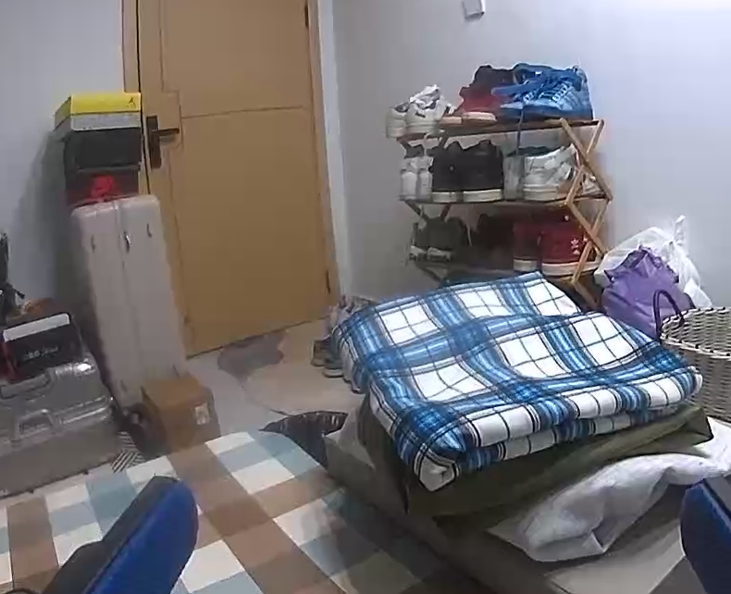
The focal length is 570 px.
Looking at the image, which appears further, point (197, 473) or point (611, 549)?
point (197, 473)

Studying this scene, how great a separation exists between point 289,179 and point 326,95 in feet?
1.378

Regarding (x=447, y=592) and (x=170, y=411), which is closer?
(x=447, y=592)

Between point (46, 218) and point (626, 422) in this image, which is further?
point (46, 218)

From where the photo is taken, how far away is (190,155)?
2.185 metres

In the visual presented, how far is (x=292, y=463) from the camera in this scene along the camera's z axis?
66.7 centimetres

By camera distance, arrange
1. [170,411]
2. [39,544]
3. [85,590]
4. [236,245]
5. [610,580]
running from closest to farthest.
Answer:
1. [85,590]
2. [610,580]
3. [39,544]
4. [170,411]
5. [236,245]

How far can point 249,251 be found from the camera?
2.389 metres

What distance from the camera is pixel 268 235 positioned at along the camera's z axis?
2.434 m

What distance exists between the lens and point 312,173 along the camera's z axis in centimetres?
251.2

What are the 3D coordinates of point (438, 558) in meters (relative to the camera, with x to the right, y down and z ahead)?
(0.060, 0.233, 0.474)

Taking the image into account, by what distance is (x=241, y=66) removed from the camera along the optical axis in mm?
2252

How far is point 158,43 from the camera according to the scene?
2.034 metres

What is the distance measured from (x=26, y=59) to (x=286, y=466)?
1960 millimetres

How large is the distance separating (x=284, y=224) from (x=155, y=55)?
91.9 centimetres

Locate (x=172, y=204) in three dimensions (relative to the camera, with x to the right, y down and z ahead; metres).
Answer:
(-0.769, -0.366, 2.170)

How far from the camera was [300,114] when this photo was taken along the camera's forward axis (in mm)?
2445

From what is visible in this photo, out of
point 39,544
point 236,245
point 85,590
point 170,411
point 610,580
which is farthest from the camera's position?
point 236,245

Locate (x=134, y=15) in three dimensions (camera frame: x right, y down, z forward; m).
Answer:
(-0.946, -1.102, 1.952)

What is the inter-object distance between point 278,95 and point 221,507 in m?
2.106

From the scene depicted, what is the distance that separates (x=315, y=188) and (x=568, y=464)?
2.252m

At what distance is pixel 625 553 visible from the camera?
378 millimetres

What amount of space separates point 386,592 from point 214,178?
81.18 inches
